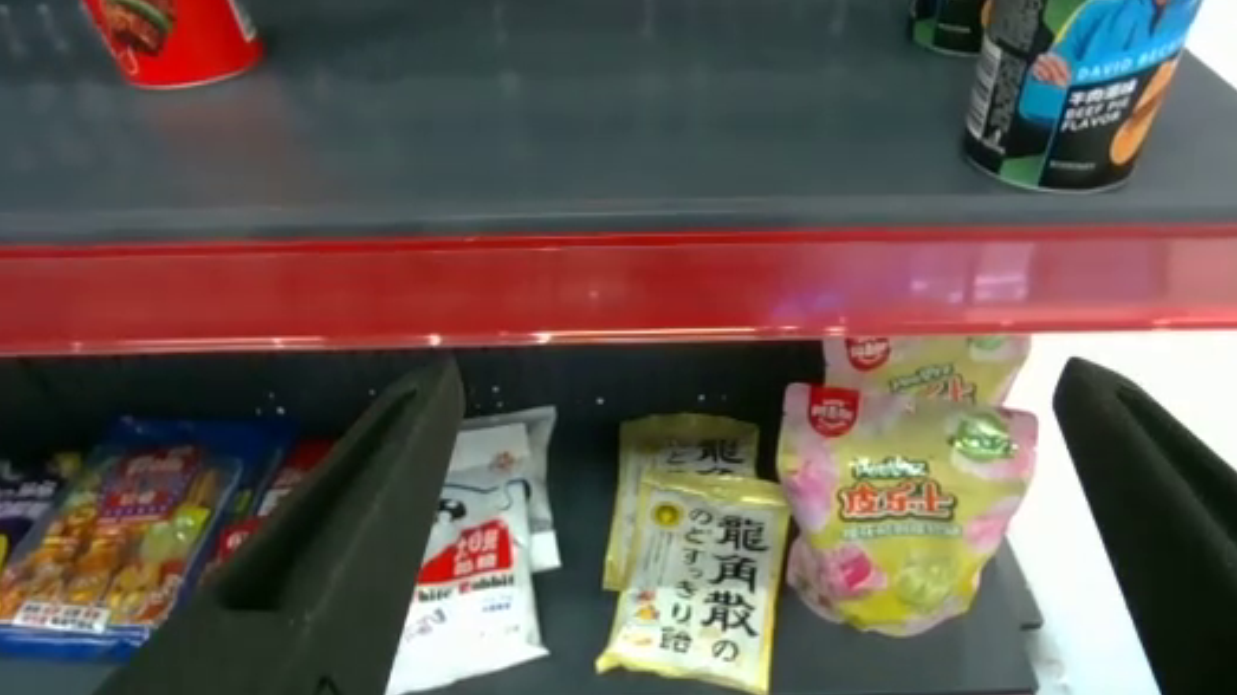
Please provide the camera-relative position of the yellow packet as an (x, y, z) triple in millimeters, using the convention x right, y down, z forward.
(9, 122, 626)
